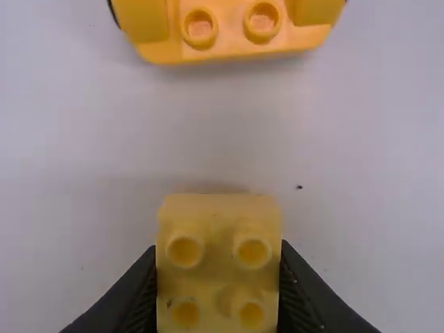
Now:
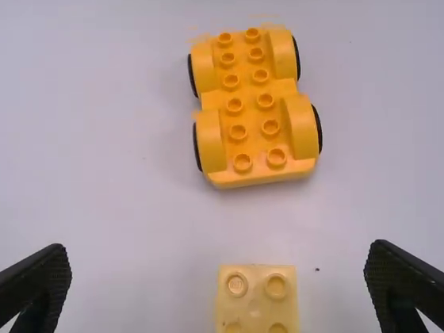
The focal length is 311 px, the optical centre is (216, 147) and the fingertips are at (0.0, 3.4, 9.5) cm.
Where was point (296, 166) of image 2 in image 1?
[296, 39]
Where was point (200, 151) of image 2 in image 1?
[114, 0]
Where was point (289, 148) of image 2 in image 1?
[289, 2]
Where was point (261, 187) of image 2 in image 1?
[231, 67]
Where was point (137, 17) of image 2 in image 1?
out of view
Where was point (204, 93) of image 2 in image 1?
out of view
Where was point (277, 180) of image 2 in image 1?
[260, 59]
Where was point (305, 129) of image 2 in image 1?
out of view
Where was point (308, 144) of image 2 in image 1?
out of view
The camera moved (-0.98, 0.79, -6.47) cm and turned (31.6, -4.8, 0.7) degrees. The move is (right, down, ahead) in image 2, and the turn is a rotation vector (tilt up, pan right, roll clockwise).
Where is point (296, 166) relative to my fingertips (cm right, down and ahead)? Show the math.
In image 1: (296, 39)
Lens distortion: small
Without the rotation = (296, 39) rotated by (-31.6, 4.8, -0.7) degrees = (322, 214)
Shift in y = 214 - 166 = 48 px
Pixels from centre = 214 - 147 = 67 px
Depth = (focal length * move down - pixels from centre * move ahead) / shift = (311 * 0.79 - 67 * (-6.47)) / 48 = (245.69 - (-433.49)) / 48 = 679.18 / 48 = 14.1 cm
Right of the camera = (x - centre x) * depth / focal length = (296 - 216) * 14.1 / 311 = 3.6 cm
Down from the camera = (y - centre y) * depth / focal length = (166 - 147) * 14.1 / 311 = 0.9 cm
From the fingertips = (right, down, depth) - fingertips = (3.6, 0.9, 14.1) - (0.0, 3.4, 9.5) = (3.6, -2.5, 4.6) cm
Between the fingers? no
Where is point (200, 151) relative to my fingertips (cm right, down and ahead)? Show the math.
In image 1: (114, 0)
Lens distortion: small
Without the rotation = (114, 0) rotated by (-31.6, 4.8, -0.7) degrees = (150, 183)
Shift in x = 150 - 200 = -50 px
Pixels from centre = 150 - 216 = -66 px
Depth = (focal length * move right - pixels from centre * move ahead) / shift = (311 * (-0.98) - (-66) * (-6.47)) / (-50) = (-304.78 - 427.02) / (-50) = -731.8 / (-50) = 14.6 cm
Right of the camera = (x - centre x) * depth / focal length = (200 - 216) * 14.6 / 311 = -0.8 cm
Down from the camera = (y - centre y) * depth / focal length = (151 - 147) * 14.6 / 311 = 0.2 cm
From the fingertips = (right, down, depth) - fingertips = (-0.8, 0.2, 14.6) - (0.0, 3.4, 9.5) = (-0.8, -3.2, 5.1) cm
Between the fingers? no
